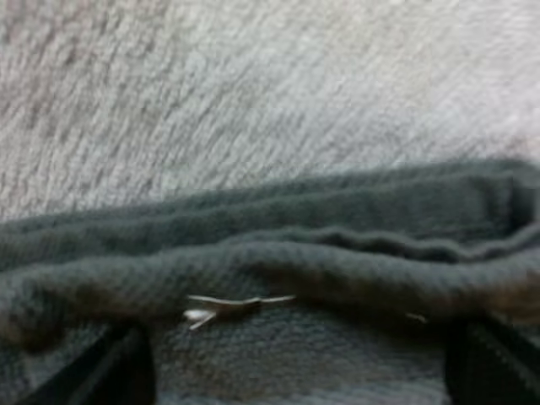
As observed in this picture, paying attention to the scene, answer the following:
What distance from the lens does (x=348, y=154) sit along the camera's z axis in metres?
0.10

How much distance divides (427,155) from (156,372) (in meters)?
0.07

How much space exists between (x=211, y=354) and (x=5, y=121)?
0.208ft

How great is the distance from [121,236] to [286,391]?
1.79 inches

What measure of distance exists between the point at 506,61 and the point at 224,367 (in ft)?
0.28

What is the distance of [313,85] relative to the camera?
108 mm

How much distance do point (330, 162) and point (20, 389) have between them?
75 millimetres

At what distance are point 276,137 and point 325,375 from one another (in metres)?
0.05

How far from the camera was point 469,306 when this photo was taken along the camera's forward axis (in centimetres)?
9.7

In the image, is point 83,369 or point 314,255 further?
point 314,255

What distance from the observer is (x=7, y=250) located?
9.8cm

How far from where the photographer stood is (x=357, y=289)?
0.332 ft

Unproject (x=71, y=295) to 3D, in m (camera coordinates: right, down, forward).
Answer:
(-0.039, 0.016, 0.097)

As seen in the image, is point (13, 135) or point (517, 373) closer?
point (517, 373)

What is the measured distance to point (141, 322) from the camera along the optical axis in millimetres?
98

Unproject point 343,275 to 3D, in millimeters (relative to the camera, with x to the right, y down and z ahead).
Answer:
(12, 12, 101)

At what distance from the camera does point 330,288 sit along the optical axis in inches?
4.00

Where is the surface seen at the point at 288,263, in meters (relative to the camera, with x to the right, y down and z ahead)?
(0.002, 0.010, 0.100)

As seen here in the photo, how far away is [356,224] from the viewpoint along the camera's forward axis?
0.10m

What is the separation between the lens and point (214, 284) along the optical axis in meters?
0.10

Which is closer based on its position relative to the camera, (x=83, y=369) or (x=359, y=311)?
(x=83, y=369)
